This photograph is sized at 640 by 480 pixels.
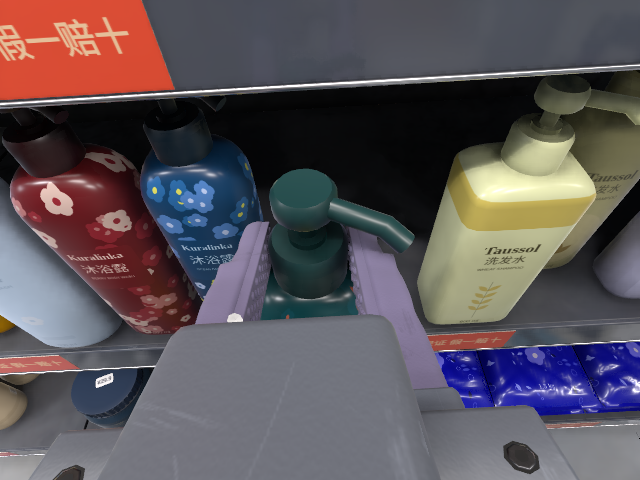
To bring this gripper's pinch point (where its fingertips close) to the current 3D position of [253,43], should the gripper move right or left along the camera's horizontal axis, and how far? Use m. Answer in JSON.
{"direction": "left", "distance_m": 0.020}

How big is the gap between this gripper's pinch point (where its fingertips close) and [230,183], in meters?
0.08

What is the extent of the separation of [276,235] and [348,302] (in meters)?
0.04

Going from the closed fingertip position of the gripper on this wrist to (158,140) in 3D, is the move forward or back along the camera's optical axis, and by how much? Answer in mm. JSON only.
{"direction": "forward", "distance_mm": 28}

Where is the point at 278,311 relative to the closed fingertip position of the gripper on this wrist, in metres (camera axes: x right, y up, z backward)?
(-0.013, -0.034, 0.010)

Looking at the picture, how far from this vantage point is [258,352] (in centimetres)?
4.5

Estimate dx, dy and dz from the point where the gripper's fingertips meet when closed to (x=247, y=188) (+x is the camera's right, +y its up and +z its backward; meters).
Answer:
(-0.042, 0.031, -0.064)

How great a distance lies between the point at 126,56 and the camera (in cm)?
13.6

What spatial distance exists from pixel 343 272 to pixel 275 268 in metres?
0.03

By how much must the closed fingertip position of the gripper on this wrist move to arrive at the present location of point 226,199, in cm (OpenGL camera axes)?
(-5.2, 2.3, -5.2)

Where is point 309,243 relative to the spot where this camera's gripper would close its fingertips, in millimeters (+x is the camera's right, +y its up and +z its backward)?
(1, -4, 26)

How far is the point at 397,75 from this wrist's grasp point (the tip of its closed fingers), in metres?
0.08

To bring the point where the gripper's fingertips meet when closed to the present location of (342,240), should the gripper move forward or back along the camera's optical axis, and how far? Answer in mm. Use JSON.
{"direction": "back", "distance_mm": 22}

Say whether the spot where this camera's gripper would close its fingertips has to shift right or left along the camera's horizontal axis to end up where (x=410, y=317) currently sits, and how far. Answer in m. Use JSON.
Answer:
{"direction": "right", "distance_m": 0.030}

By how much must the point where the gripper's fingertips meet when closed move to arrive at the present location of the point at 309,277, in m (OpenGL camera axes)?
(0.001, -0.017, 0.026)

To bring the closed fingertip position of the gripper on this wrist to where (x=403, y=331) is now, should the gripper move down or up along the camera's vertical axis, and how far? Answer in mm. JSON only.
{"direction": "down", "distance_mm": 26}

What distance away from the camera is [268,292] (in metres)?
0.16

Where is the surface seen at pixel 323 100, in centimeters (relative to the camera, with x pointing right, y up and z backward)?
(0.6, 23.5, -60.6)

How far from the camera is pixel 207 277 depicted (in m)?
0.28

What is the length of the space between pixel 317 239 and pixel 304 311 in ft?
0.11
